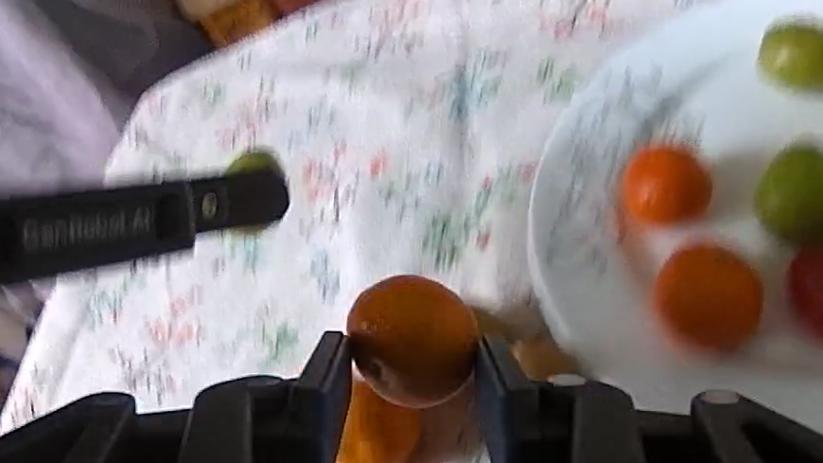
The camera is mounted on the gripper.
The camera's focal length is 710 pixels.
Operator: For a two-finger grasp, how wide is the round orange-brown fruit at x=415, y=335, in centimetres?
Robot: 2.8 centimetres
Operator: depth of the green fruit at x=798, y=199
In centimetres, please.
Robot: 18.8 centimetres
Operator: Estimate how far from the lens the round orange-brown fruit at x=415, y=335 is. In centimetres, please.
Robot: 14.0 centimetres
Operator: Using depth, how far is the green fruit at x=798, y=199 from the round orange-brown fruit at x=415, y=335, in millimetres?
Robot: 127 millimetres
